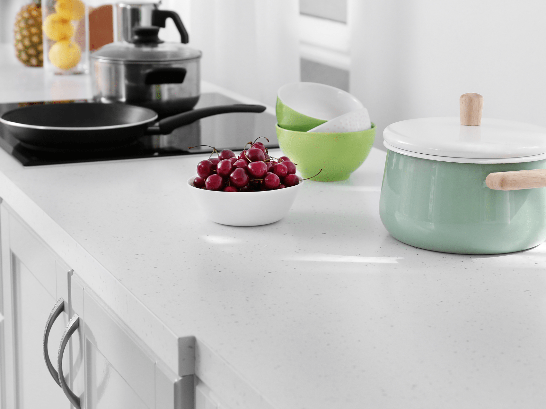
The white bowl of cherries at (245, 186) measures 0.15 m across.
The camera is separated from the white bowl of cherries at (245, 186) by 1.38 m.
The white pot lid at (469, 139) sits 1.28 m from the camera.
